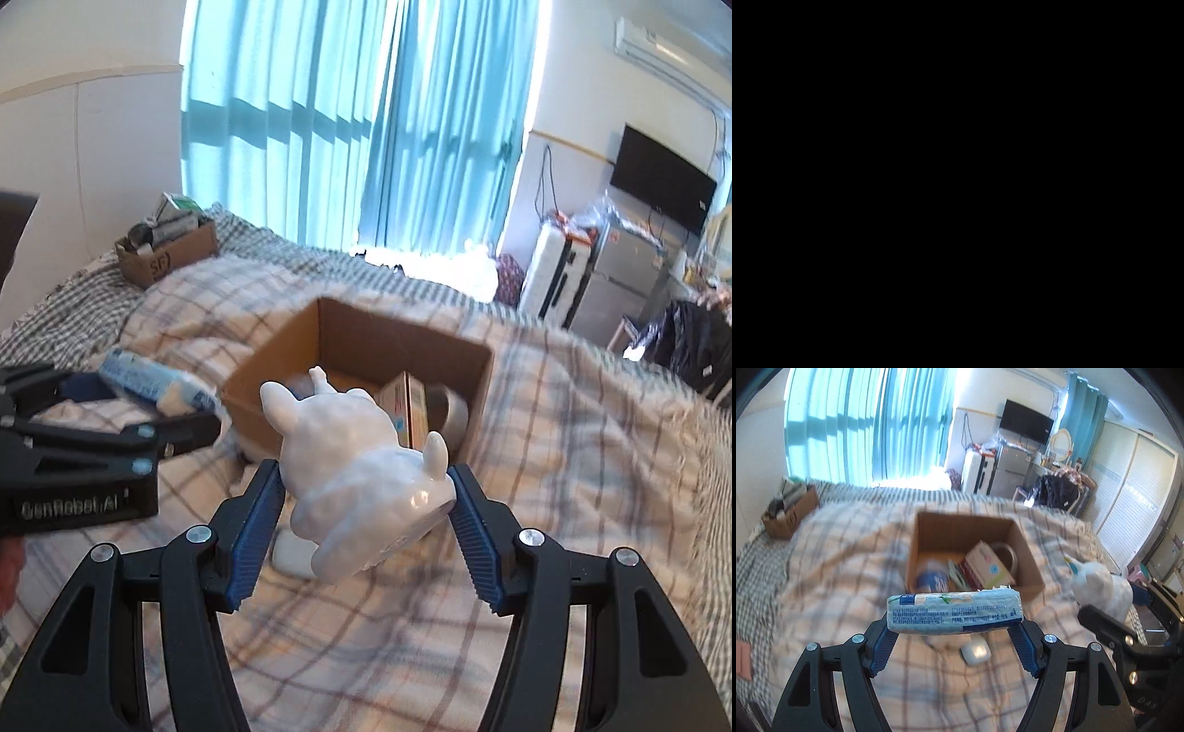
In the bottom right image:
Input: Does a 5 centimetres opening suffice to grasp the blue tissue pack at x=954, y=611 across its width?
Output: Yes.
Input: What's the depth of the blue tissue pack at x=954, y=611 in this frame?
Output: 84 millimetres.
